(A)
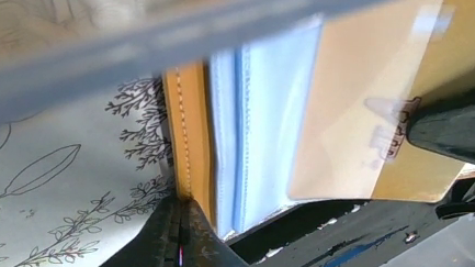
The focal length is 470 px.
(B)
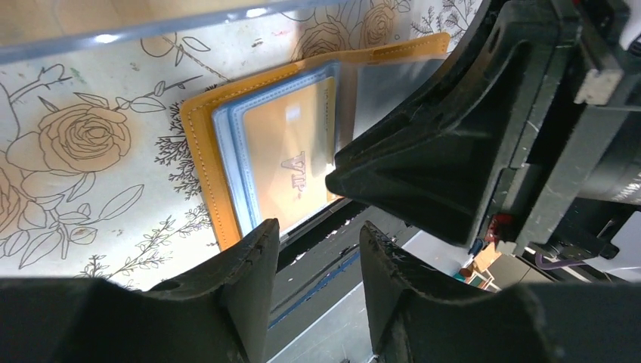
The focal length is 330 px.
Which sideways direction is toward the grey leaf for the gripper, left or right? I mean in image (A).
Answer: Left.
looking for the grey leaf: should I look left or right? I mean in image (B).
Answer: Left.
